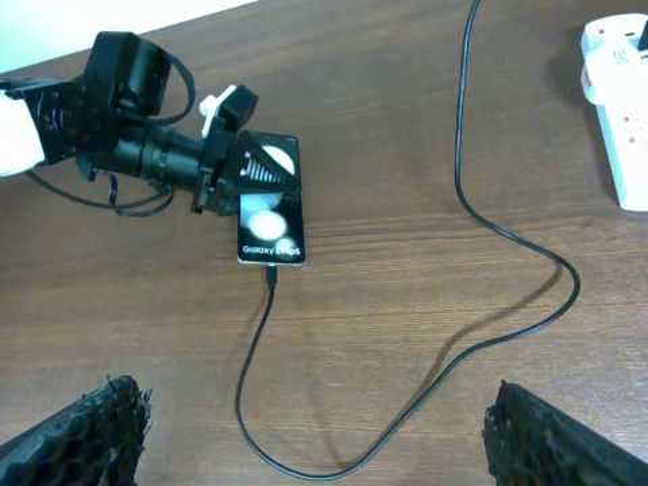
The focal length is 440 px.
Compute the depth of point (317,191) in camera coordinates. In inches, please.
19.7 in or so.
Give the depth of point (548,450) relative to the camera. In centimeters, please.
Roughly 7.2 cm from the viewpoint.
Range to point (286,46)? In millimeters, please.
The depth is 607 mm.
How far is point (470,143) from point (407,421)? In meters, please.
roughly 0.290 m
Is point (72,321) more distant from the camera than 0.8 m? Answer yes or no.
No
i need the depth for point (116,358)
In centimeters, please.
Depth: 49.0 cm.
